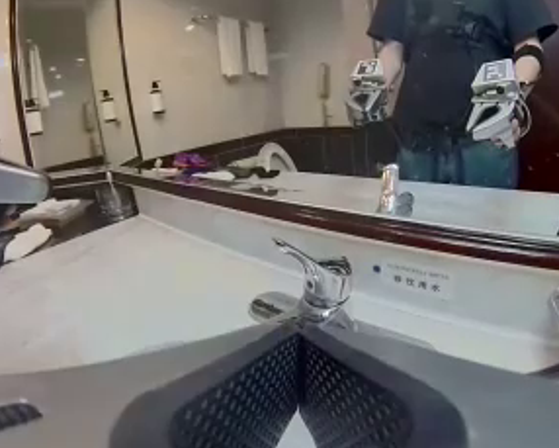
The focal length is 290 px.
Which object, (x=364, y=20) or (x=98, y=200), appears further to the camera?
(x=364, y=20)

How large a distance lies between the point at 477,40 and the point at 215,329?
0.933 m

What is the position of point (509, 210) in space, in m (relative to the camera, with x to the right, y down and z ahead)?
(0.550, -0.015, 0.597)

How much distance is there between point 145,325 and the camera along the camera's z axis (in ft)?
1.434

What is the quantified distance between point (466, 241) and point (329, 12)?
1861mm

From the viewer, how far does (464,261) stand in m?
0.314

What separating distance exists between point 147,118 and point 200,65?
0.434 m

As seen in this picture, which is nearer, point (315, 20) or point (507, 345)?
point (507, 345)

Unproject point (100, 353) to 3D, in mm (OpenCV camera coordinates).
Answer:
(-253, 189, 385)

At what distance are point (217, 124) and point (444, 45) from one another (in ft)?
4.374

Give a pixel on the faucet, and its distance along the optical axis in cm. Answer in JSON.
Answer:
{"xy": [313, 282], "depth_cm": 32.4}

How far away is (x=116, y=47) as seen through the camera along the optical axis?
1.180m

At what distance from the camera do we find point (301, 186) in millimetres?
1033

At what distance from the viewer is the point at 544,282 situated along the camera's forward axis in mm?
257

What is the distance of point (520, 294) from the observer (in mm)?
280

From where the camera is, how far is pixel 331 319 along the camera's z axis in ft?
1.070

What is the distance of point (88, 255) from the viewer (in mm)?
678

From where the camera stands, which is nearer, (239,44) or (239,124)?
(239,44)
